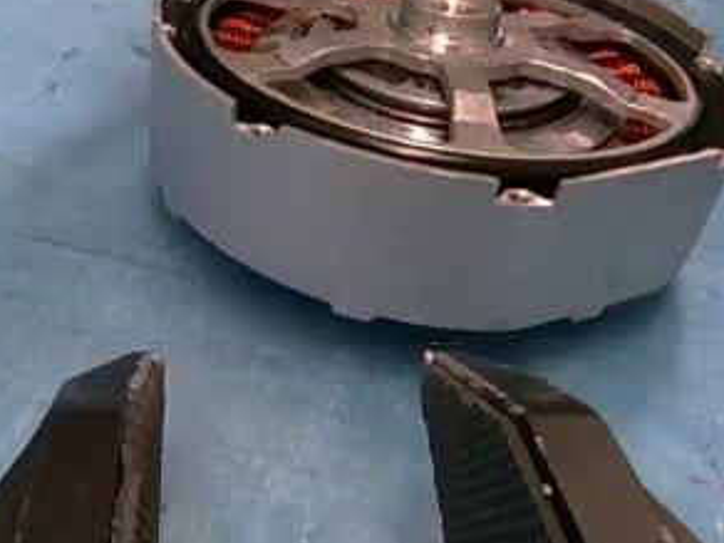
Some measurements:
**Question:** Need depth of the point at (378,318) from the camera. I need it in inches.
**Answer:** 6.1 in

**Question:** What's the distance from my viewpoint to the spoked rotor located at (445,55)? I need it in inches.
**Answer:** 6.0 in

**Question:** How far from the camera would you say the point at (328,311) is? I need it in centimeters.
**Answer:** 15.3 cm

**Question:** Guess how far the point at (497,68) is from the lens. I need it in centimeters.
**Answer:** 15.3 cm

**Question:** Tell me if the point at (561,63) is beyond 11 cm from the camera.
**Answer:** yes

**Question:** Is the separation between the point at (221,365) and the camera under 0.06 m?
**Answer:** no

